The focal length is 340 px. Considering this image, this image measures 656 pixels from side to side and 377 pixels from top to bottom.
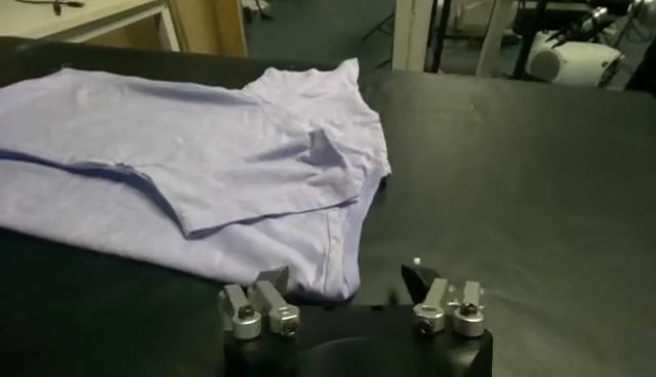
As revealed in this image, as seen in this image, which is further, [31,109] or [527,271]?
[31,109]

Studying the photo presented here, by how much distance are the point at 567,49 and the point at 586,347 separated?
2666 mm

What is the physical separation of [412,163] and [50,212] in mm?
342

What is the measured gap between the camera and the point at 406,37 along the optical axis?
1146mm

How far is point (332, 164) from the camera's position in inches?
13.20

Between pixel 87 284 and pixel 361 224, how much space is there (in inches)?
8.38

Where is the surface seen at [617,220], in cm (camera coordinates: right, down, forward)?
(24.9, 2.2, 28.9)

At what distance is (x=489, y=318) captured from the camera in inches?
8.81

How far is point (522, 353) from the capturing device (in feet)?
0.675

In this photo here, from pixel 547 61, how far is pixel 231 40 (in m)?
2.147

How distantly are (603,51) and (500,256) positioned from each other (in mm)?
2755

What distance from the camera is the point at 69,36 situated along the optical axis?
83.4 cm

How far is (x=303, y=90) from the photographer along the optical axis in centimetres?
47.6

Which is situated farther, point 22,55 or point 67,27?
point 67,27

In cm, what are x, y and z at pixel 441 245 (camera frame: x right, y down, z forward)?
(8.9, 4.1, 27.2)

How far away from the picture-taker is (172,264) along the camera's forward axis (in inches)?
10.08

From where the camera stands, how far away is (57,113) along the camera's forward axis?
441 mm

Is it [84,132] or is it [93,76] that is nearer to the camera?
[84,132]

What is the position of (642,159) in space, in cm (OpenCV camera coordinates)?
(33.1, -3.8, 35.5)

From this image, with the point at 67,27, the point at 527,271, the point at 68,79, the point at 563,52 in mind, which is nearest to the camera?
the point at 527,271

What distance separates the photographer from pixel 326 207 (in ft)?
0.970

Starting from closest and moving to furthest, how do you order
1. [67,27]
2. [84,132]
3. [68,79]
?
[84,132] → [68,79] → [67,27]

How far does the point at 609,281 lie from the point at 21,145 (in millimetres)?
573
